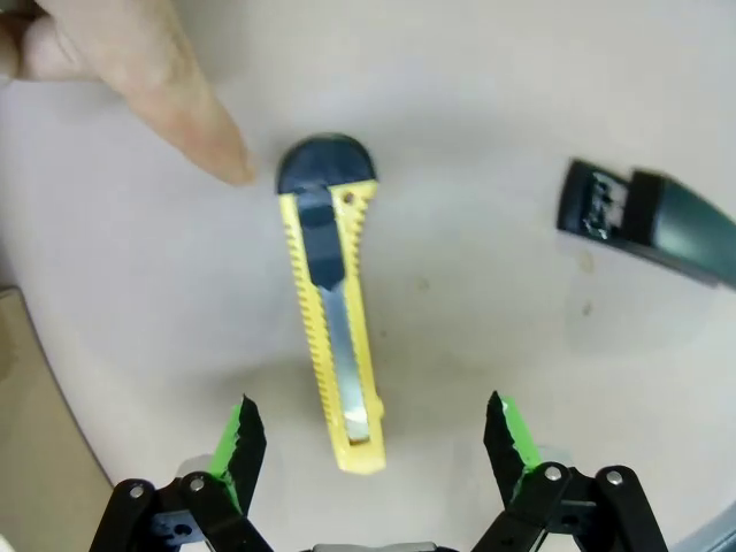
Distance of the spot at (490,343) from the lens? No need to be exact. 180 millimetres.
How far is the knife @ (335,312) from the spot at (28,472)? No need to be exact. 160 millimetres.
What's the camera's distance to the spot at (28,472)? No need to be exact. 127 millimetres.
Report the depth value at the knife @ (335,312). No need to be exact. 164 millimetres.
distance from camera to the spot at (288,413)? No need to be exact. 181 millimetres.
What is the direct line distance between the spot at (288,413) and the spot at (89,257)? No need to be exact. 114 millimetres.
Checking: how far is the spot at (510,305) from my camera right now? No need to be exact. 176 millimetres.
